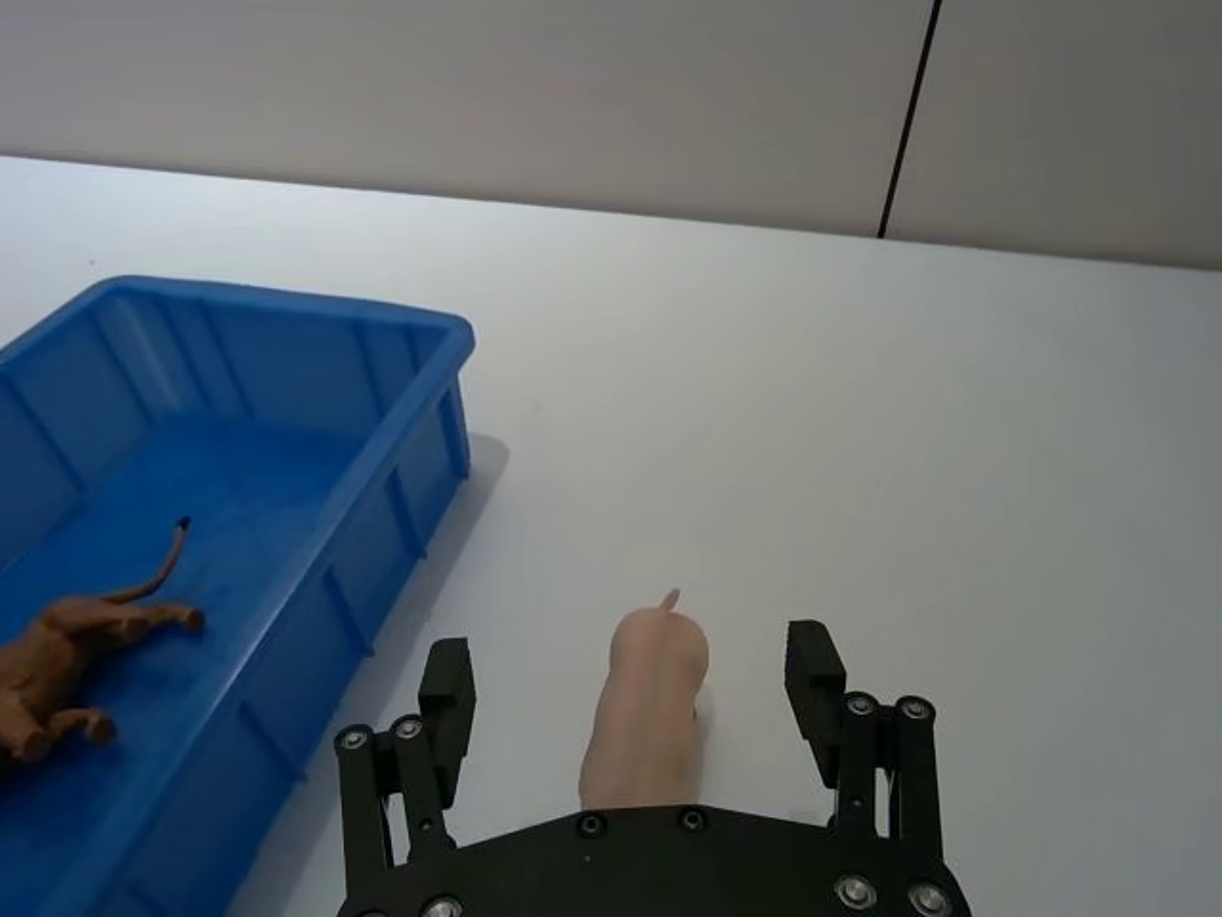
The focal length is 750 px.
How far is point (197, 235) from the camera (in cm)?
50.1
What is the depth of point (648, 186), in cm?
51.5
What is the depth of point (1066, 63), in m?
0.41
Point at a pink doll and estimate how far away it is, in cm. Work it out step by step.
Pixel: (650, 730)
Endpoints: (601, 697), (696, 706)
Span in pixels = sqrt((696 - 601)**2 + (706 - 697)**2) = 95 px
True span ~ 2.7 cm
Depth = focal length * true span / span in pixels = 750 * 2.7 / 95 = 21.3 cm
